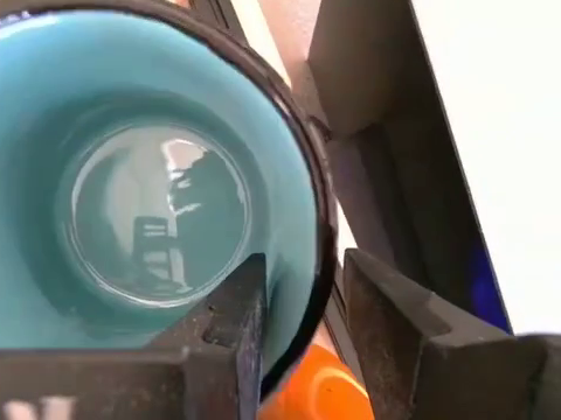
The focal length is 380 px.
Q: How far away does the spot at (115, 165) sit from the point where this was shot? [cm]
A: about 14.0 centimetres
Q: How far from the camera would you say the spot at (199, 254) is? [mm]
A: about 147 millimetres
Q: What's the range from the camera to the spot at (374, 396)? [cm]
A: about 8.3 centimetres
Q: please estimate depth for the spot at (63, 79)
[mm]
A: about 105 millimetres
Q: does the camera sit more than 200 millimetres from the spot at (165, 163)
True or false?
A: false
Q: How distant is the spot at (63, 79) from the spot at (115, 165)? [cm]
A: about 4.1 centimetres
